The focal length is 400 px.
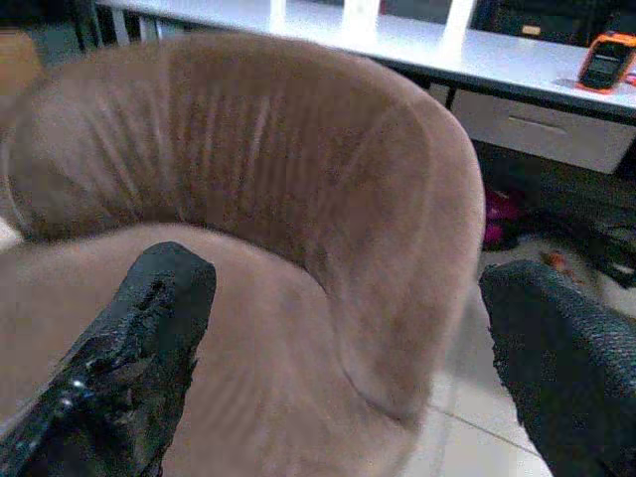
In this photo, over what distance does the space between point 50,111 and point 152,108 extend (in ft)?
0.54

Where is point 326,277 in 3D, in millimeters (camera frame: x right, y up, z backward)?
(17, -73, -688)

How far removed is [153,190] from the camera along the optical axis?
80.3 centimetres

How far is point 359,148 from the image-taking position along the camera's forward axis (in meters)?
0.63

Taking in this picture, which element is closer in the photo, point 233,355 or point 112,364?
point 112,364

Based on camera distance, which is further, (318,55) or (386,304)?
(318,55)

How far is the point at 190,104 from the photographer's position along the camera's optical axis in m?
0.76

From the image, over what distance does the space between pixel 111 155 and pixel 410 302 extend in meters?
0.61

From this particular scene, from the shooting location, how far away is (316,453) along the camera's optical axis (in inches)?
19.18

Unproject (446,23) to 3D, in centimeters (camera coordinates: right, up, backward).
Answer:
(39.3, 63.9, -121.6)

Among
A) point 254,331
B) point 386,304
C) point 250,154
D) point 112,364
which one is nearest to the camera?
point 112,364

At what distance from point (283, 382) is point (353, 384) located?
0.10 meters

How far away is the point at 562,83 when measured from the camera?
72.2 cm

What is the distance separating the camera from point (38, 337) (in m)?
0.56

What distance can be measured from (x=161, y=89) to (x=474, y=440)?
3.292 ft

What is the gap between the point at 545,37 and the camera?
47.11 inches

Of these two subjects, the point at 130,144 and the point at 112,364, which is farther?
the point at 130,144

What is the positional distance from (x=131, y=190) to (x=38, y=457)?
804 mm

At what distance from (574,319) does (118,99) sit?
0.82 m

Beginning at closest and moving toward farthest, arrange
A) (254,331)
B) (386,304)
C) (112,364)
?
1. (112,364)
2. (386,304)
3. (254,331)

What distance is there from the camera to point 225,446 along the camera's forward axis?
18.56 inches

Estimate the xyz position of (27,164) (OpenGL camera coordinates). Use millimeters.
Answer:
(-493, 120, -688)

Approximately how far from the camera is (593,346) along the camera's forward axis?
6.7 centimetres
